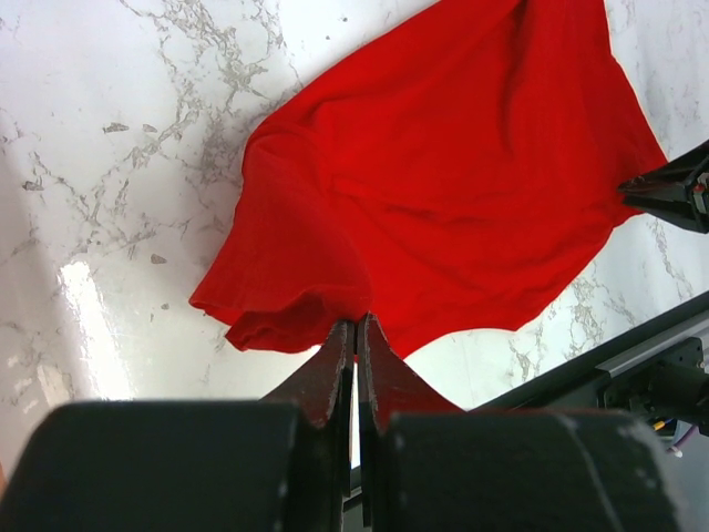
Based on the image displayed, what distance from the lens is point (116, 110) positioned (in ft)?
0.944

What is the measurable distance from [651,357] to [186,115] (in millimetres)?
587

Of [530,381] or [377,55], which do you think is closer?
[377,55]

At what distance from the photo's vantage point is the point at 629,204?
0.474 meters

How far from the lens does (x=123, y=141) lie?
0.954 feet

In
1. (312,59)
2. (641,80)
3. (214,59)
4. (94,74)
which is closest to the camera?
(94,74)

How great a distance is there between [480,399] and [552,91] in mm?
316

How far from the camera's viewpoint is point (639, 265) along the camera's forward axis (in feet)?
1.735

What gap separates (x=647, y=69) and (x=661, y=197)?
0.189m

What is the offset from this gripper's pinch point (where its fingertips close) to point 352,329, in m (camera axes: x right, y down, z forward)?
(-0.001, -0.001, -0.023)

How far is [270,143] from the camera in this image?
0.298 metres

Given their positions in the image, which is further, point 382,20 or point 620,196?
point 620,196

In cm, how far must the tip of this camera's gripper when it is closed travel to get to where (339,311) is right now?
0.8

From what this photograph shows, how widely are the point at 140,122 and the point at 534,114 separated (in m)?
0.349

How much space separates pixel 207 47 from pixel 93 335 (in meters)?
0.216

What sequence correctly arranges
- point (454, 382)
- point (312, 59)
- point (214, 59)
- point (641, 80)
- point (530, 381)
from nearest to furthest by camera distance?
point (214, 59) → point (312, 59) → point (454, 382) → point (530, 381) → point (641, 80)

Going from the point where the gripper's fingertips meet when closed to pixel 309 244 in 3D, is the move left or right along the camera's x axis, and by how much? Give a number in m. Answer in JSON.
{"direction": "left", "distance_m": 0.020}

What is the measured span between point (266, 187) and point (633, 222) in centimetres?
47.5

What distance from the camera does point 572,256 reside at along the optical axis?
1.530 ft

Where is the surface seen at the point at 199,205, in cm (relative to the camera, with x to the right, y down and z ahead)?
(-11.7, -4.5, 31.4)

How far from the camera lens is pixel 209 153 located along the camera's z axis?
0.314m

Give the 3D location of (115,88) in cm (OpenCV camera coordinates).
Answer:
(-16.3, -12.0, 28.7)

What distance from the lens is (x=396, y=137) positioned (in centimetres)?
36.6

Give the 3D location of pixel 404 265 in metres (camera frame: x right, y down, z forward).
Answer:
(0.039, -0.002, 0.383)

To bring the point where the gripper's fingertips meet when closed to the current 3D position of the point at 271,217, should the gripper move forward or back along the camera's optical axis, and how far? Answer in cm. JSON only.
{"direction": "forward", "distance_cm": 6.1}

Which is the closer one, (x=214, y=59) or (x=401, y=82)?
(x=214, y=59)

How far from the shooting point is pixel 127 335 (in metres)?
0.299
